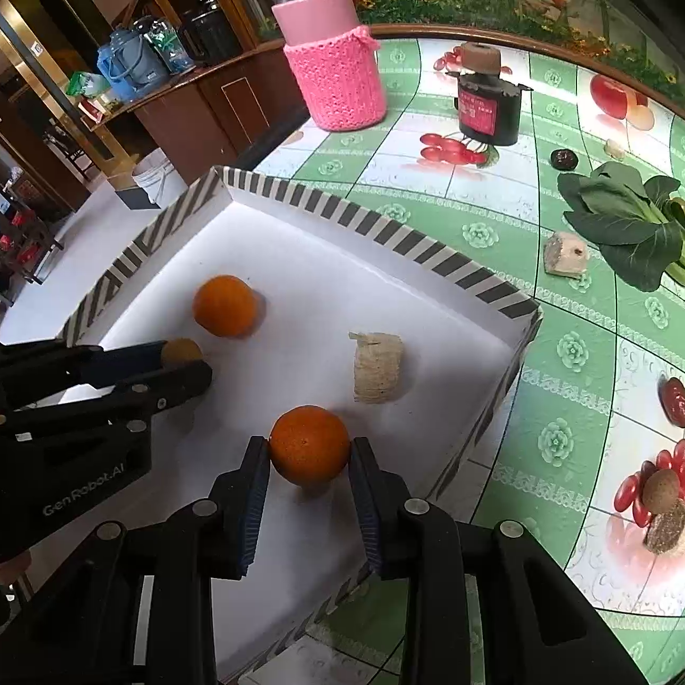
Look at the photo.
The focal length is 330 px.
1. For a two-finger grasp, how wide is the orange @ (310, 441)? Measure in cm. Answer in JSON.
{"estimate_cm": 2.9}
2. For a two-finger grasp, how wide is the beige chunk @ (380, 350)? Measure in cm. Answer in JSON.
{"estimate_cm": 1.8}
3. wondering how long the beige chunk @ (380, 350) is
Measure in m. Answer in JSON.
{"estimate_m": 0.029}
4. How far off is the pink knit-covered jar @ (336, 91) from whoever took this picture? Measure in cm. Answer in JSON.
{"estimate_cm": 20.9}
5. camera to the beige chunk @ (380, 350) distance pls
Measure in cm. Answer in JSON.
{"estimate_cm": 12.6}
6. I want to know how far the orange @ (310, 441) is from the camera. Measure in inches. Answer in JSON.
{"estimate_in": 4.4}
